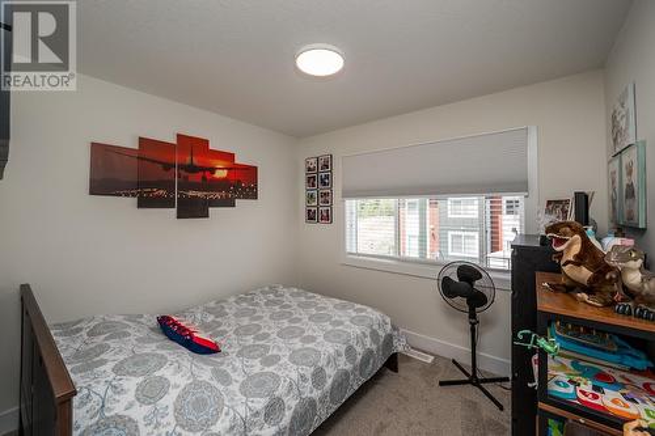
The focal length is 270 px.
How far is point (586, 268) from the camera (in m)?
1.078
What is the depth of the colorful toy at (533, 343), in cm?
90.8
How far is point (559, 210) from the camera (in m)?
2.010
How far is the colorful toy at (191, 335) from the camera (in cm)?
172.0
